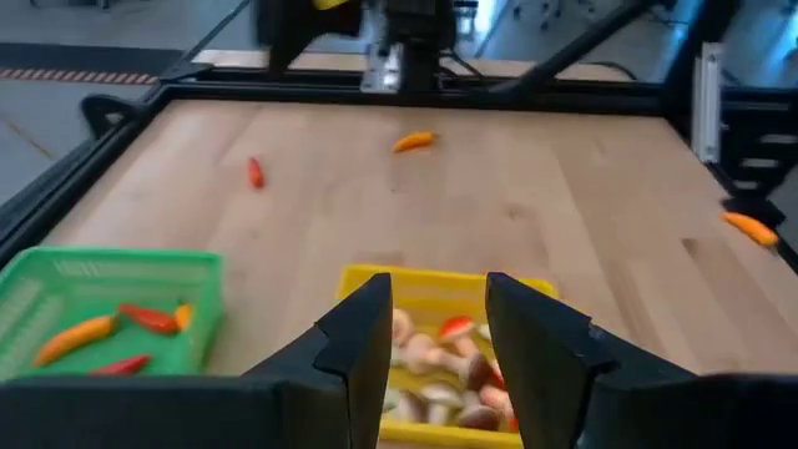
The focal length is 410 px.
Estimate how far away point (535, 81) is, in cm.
55.8
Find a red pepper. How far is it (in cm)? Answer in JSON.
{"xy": [153, 319], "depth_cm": 30.8}
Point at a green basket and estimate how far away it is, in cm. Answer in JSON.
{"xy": [65, 284], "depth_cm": 31.7}
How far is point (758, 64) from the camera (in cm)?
271.0
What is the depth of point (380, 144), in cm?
51.5
